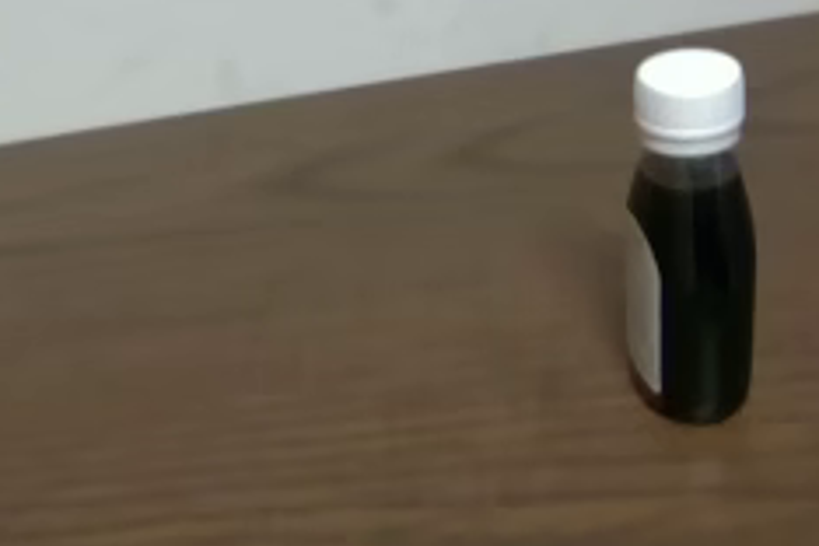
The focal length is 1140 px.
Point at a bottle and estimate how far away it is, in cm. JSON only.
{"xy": [691, 257], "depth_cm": 32.9}
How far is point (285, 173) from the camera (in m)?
0.545
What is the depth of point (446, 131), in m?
0.556
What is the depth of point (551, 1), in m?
0.597
